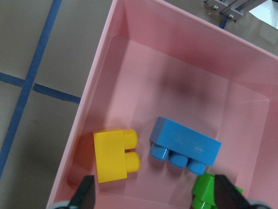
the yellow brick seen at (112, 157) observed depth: 25.7 centimetres
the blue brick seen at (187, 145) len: 10.0 centimetres
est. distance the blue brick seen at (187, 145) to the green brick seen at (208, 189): 7.5 centimetres
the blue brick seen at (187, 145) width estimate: 5.7 centimetres
